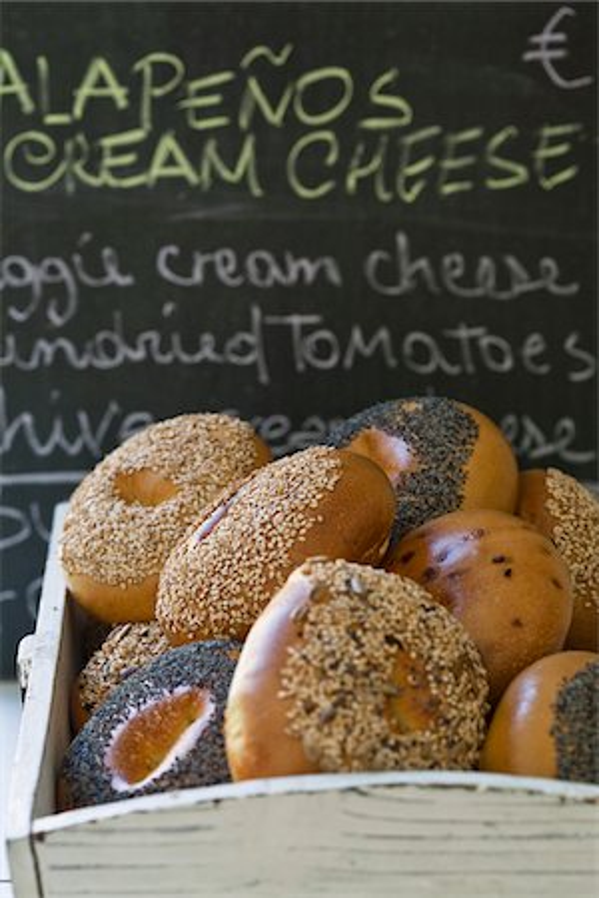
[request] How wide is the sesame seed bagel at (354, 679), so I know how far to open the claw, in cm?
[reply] About 10.5 cm.
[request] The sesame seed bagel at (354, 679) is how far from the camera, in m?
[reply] About 0.851 m.
